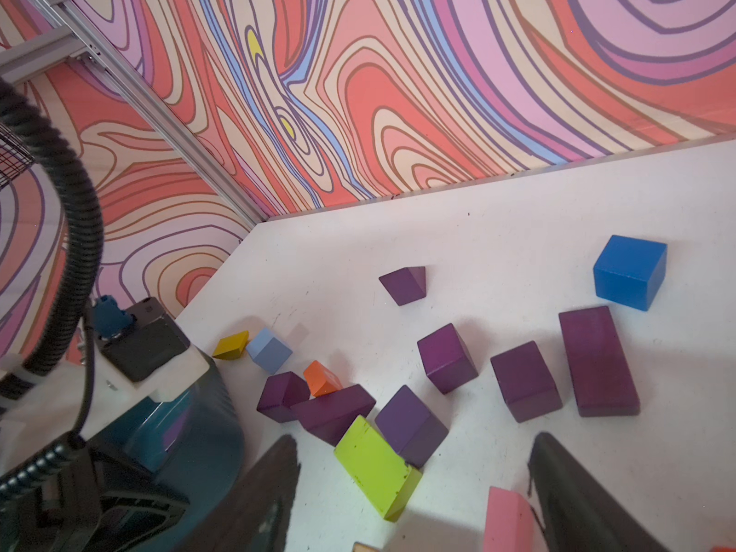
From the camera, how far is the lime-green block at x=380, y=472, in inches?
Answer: 7.9 in
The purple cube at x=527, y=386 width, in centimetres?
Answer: 2.9 cm
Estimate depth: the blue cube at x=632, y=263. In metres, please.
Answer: 0.189 m
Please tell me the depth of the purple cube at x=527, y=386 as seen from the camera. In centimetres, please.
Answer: 17.5 cm
